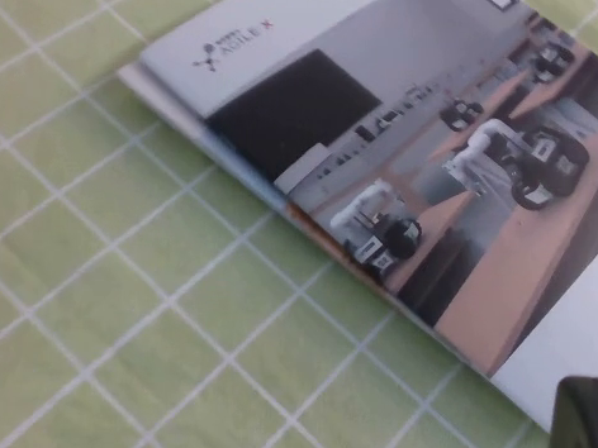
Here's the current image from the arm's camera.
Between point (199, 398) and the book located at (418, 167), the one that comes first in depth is point (199, 398).
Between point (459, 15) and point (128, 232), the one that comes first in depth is point (128, 232).
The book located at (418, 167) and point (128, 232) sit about sixteen centimetres from each other.
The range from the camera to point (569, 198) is forty-three centimetres.
